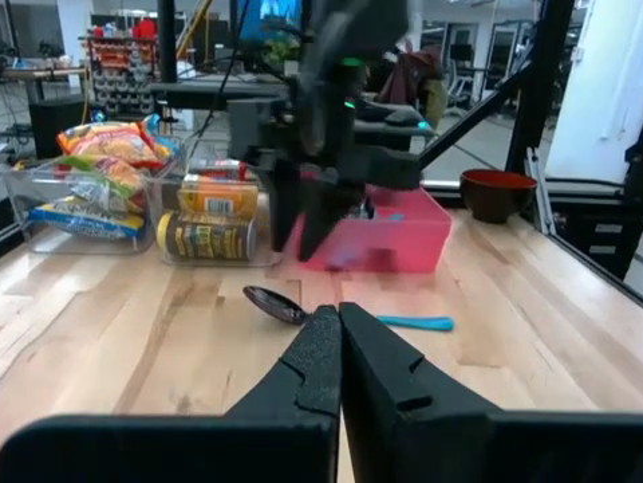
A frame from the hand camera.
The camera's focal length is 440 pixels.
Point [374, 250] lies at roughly 503 millimeters from the camera.
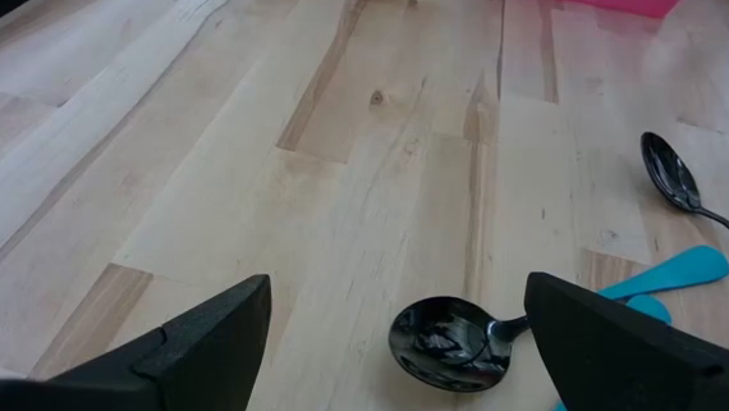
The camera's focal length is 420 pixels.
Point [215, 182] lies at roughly 223 millimeters from the camera.
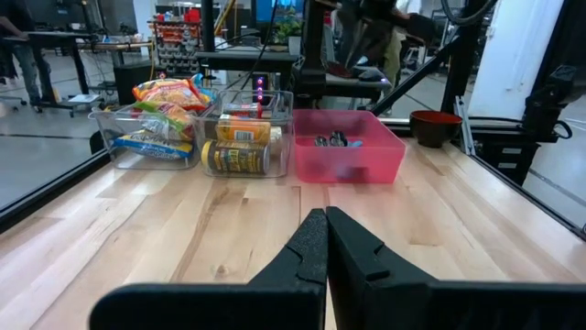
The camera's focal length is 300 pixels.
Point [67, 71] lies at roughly 4498 millimeters from the camera.
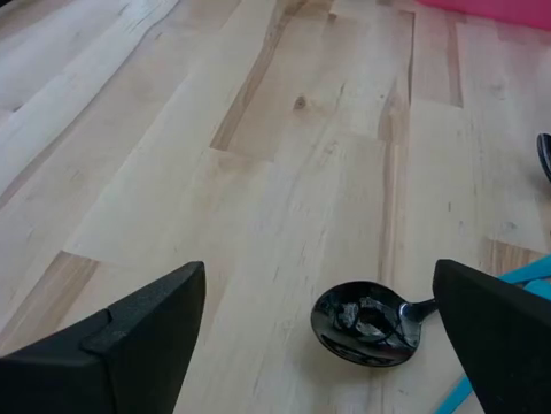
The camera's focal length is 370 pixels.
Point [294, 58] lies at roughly 319 millimeters from the camera.
